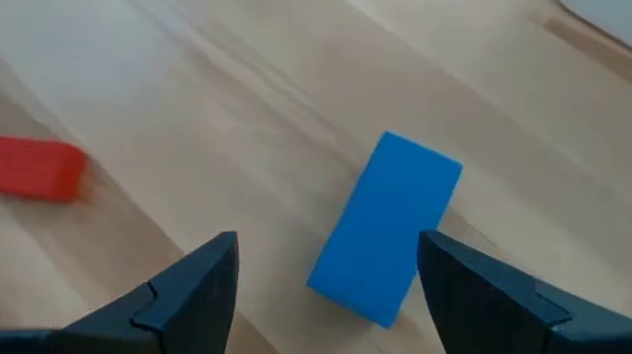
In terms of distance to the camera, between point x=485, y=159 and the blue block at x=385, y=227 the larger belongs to point x=485, y=159.
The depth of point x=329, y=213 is 0.164 metres.
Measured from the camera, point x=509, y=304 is 0.069 metres away.
